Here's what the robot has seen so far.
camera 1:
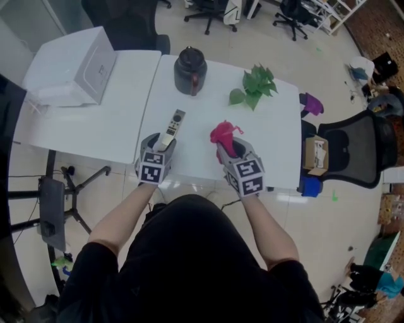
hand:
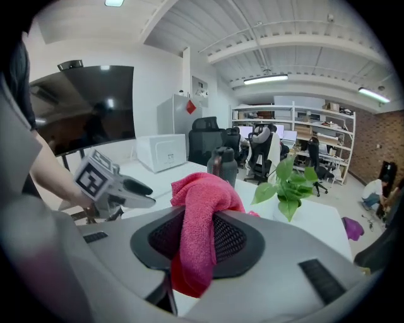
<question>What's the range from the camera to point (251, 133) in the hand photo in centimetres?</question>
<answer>Approximately 145.5 cm.</answer>
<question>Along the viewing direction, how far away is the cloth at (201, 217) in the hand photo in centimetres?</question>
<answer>Looks like 8.3 cm.</answer>
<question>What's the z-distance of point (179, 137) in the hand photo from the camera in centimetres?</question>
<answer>Depth: 72.2 cm.</answer>
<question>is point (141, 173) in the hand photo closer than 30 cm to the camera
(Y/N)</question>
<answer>N</answer>
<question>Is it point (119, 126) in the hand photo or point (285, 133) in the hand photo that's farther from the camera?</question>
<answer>Probably point (285, 133) in the hand photo.</answer>
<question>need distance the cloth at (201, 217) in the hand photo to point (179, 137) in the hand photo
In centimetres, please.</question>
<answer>Around 69.6 cm.</answer>
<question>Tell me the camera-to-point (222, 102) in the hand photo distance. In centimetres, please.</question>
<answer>Depth: 261.5 cm.</answer>
